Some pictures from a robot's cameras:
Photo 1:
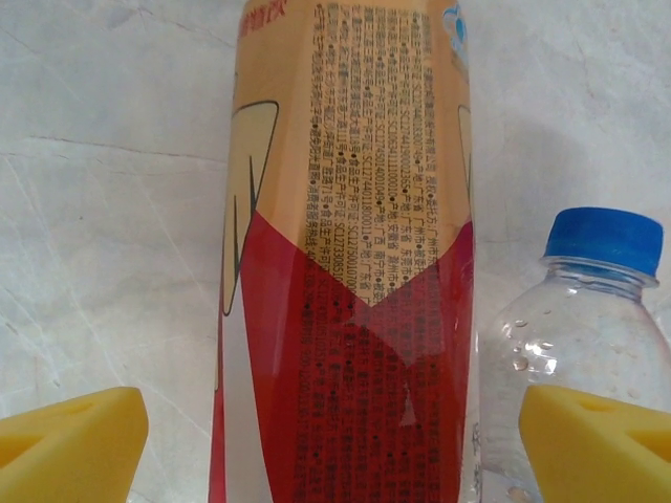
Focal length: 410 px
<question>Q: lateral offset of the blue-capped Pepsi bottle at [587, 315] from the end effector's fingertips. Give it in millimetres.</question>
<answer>right: 73 mm</answer>
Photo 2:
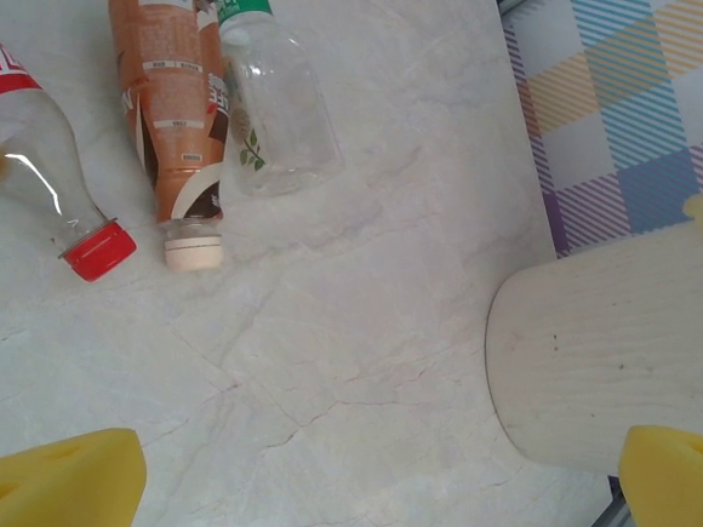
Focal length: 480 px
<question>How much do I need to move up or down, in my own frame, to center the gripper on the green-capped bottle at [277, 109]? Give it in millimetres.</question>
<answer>up: 33 mm</answer>
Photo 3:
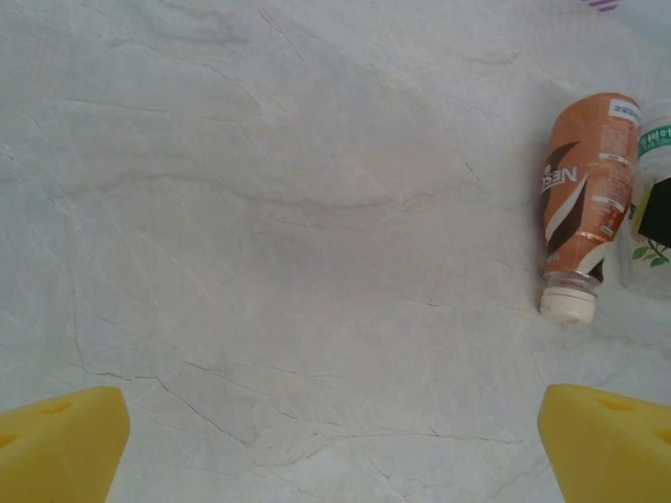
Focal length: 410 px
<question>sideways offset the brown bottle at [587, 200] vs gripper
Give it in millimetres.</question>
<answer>right: 178 mm</answer>
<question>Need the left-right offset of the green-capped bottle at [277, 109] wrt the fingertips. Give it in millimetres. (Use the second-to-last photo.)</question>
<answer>left: 64 mm</answer>
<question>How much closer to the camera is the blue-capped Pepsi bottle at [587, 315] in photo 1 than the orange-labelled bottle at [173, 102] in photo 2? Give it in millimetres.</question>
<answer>138 mm</answer>
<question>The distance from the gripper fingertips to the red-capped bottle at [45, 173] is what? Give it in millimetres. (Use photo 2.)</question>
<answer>about 214 mm</answer>
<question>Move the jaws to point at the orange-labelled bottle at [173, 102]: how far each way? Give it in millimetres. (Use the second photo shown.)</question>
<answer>left: 111 mm, then up: 43 mm</answer>
